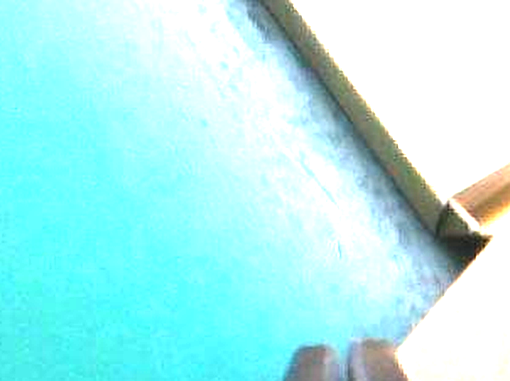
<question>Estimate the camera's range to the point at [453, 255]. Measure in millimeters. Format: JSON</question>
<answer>{"estimate_mm": 345}</answer>
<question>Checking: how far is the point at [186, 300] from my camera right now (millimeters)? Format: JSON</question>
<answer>{"estimate_mm": 359}</answer>
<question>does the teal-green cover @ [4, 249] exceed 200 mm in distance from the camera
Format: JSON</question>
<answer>{"estimate": true}</answer>
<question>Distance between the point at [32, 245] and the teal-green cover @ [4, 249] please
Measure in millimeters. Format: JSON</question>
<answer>{"estimate_mm": 13}</answer>
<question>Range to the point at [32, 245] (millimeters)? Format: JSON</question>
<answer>{"estimate_mm": 373}</answer>
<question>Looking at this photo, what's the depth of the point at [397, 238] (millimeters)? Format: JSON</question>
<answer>{"estimate_mm": 350}</answer>
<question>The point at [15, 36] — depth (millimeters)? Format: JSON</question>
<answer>{"estimate_mm": 390}</answer>
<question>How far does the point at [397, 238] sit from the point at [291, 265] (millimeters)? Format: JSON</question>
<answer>{"estimate_mm": 47}</answer>
